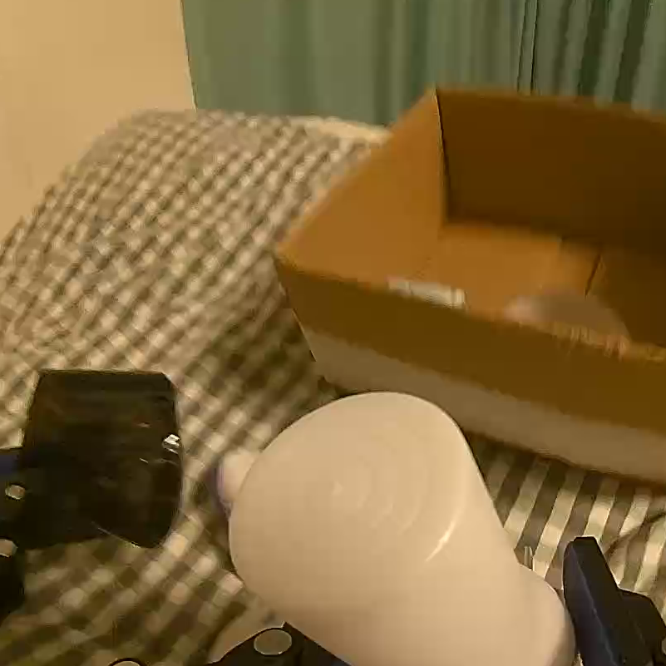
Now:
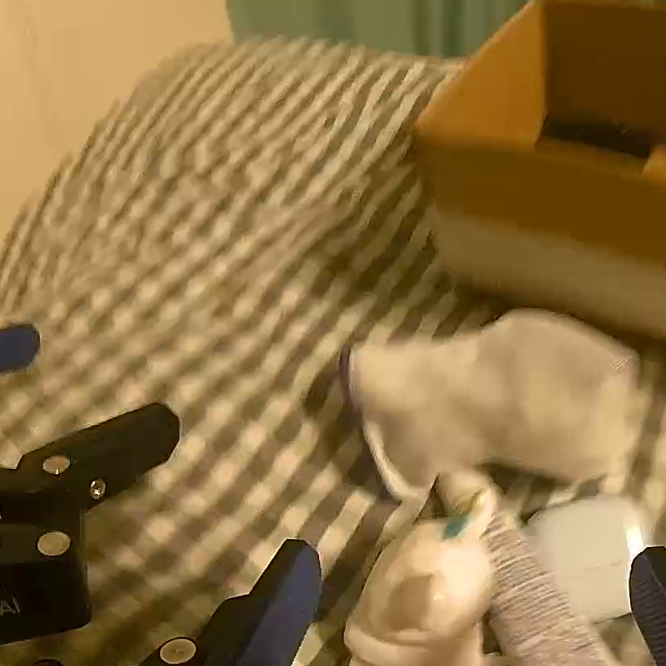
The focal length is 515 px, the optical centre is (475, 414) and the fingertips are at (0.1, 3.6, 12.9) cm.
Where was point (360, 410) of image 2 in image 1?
[226, 512]
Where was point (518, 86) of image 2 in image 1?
[407, 188]
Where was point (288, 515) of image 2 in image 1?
[175, 590]
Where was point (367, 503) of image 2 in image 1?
[238, 585]
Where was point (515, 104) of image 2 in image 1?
[404, 206]
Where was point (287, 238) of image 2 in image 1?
[196, 330]
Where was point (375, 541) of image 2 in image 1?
[241, 619]
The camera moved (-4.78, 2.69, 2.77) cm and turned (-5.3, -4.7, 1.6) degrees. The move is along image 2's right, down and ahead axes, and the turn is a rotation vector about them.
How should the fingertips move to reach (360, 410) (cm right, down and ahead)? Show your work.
Match in image 1: (226, 512)
Lens distortion: too large to triangulate
Depth by eye ≈ 19.6 cm
Right of the camera = (x - centre x) * depth / focal length = (360 - 475) * 19.6 / 515 = -4.4 cm
Down from the camera = (y - centre y) * depth / focal length = (410 - 414) * 19.6 / 515 = -0.2 cm
Offset = (right, down, depth) - fingertips = (-4.4, -0.2, 19.6) - (0.1, 3.6, 12.9) = (-4.5, -3.8, 6.7) cm
Between the fingers? no
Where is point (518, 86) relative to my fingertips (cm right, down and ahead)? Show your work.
Match in image 1: (407, 188)
Lens distortion: too large to triangulate
Depth by eye ≈ 25.6 cm
Right of the camera ≈ 2.5 cm
Down from the camera ≈ -19.2 cm
Offset = (right, down, depth) - fingertips = (2.5, -19.2, 25.6) - (0.1, 3.6, 12.9) = (2.4, -22.8, 12.7) cm
Between the fingers? no
